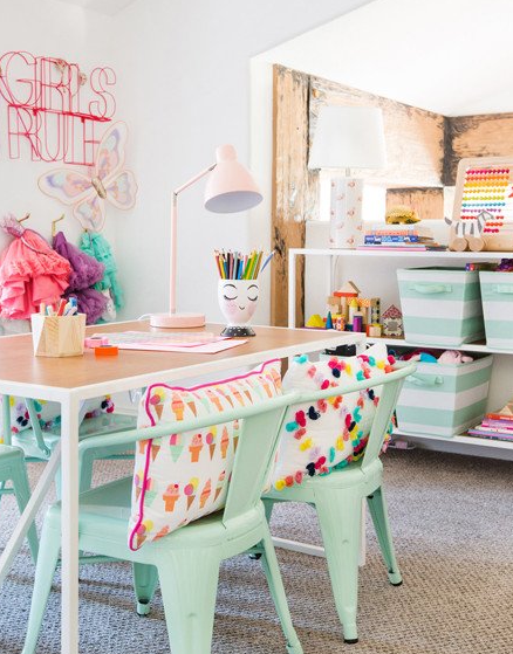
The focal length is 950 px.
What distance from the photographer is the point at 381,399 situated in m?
2.22

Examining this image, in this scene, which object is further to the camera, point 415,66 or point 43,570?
point 415,66

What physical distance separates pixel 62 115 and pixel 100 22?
51 cm

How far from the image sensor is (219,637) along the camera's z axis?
2.17 metres

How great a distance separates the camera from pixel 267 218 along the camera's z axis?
4.04 m

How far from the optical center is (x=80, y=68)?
4.13 meters

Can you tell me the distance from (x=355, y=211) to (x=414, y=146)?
1268 mm

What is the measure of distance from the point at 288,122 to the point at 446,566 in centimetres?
215

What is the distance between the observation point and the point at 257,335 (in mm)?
2665

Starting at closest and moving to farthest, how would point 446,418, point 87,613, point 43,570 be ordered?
point 43,570 → point 87,613 → point 446,418

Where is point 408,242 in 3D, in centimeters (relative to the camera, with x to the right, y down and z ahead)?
(59, -33, 370)

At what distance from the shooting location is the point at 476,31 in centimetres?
424

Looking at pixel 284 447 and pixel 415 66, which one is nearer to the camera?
pixel 284 447

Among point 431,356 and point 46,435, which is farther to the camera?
point 431,356

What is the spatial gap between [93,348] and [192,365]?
34cm

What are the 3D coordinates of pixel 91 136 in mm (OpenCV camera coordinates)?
(-722, -837, 4182)

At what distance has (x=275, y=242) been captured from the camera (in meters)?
4.07

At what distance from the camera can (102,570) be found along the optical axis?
261 cm

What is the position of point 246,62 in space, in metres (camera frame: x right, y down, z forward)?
(-0.04, -1.08, 3.92)

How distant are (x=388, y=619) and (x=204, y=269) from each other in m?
2.14

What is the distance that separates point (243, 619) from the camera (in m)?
2.27

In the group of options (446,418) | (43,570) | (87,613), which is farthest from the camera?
(446,418)

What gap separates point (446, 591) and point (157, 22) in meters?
2.79
